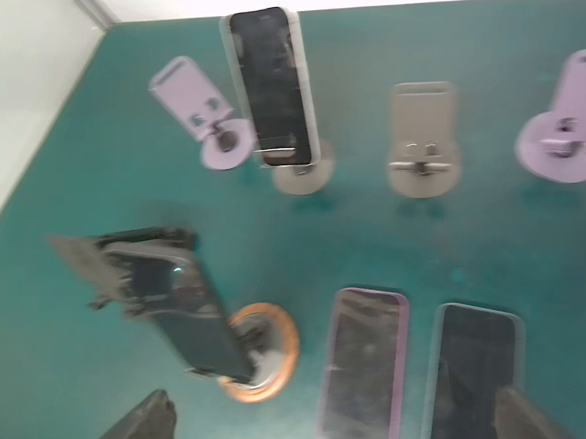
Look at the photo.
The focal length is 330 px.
The black phone @ x=262, y=34 is located 0.31 m from the end effector's fingertips.
